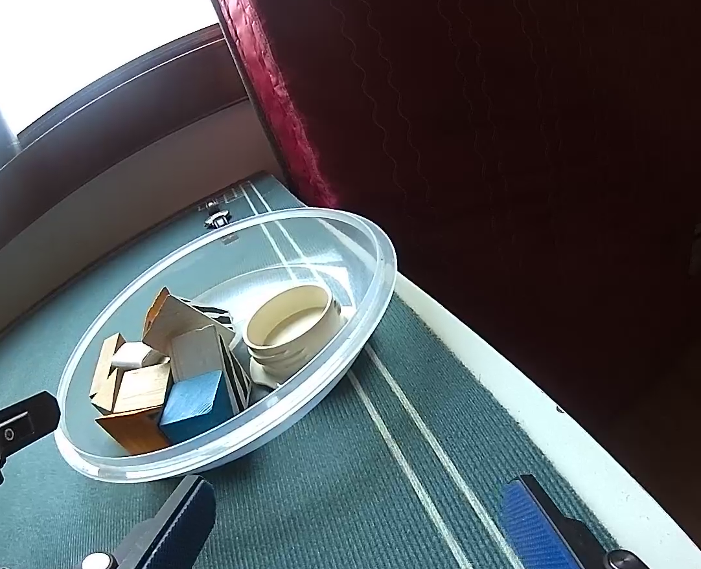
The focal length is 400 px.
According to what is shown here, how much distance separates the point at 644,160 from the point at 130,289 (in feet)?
2.303

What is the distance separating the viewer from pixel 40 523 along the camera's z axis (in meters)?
0.154

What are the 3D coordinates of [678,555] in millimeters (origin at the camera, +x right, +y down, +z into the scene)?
(110, 82, 74)

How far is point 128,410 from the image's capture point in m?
0.161

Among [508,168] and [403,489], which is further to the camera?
[508,168]

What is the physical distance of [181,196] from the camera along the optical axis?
580 mm

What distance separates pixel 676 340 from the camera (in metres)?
0.772

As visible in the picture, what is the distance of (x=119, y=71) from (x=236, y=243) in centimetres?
52.3

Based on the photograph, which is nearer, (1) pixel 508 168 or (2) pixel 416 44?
(2) pixel 416 44

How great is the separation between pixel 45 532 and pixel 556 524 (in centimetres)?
25.5

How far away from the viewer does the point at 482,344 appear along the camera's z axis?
0.597 ft

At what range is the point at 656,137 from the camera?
0.483 metres

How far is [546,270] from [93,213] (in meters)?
0.675

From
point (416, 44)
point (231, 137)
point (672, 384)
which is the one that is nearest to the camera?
point (416, 44)

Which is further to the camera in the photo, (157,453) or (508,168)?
(508,168)

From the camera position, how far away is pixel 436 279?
0.447m

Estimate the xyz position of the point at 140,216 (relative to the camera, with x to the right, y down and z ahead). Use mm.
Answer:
(-327, -121, 565)

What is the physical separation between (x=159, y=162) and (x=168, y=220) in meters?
0.096

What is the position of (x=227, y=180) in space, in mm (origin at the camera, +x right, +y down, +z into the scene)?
(-191, -171, 598)

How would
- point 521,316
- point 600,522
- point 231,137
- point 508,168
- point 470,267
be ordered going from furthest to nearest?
point 231,137 → point 521,316 → point 470,267 → point 508,168 → point 600,522

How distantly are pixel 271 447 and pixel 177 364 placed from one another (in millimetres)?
63

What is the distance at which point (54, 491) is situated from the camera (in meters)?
0.173

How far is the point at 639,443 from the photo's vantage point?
658 mm
